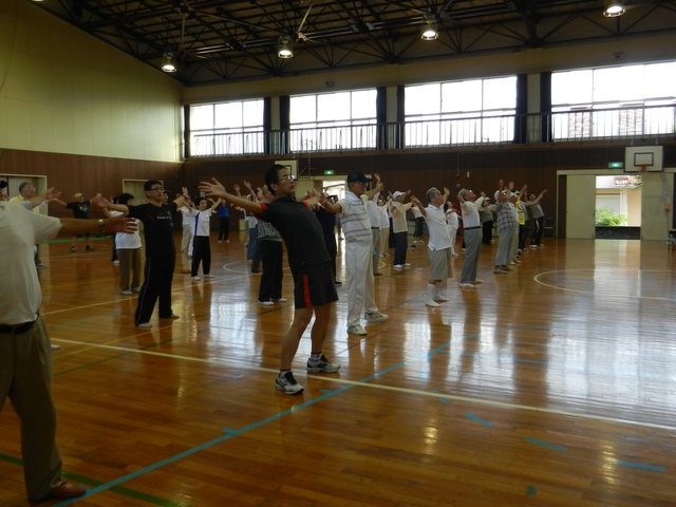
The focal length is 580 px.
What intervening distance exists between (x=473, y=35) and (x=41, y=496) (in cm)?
2214

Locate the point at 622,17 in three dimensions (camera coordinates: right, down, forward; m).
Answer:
(9.67, -8.02, 19.88)

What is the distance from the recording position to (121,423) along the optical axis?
3789mm

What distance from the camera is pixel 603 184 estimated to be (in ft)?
91.9

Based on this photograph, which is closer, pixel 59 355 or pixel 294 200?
pixel 294 200

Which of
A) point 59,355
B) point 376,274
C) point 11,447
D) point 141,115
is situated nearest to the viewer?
point 11,447

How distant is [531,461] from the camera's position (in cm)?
315

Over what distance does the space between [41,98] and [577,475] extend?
2294 centimetres

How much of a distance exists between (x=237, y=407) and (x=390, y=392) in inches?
44.4

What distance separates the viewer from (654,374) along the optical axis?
473cm

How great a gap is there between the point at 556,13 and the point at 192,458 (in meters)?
21.4

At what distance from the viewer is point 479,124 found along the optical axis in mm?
21938

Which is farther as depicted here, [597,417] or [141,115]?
[141,115]

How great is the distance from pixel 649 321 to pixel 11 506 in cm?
655

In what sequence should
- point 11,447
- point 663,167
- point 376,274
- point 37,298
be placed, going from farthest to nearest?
point 663,167, point 376,274, point 11,447, point 37,298

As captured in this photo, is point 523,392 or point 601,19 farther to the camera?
point 601,19

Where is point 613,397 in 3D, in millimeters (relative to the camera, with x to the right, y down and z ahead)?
(1972, 1033, 4191)

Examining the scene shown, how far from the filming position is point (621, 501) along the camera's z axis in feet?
8.94

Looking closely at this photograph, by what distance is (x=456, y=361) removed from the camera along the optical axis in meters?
5.19

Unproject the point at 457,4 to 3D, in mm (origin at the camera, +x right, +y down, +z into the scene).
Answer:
(4029, -8359, 19656)

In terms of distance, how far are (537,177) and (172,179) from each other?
52.7 feet

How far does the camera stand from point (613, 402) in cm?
407

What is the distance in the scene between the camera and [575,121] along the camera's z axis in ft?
67.8
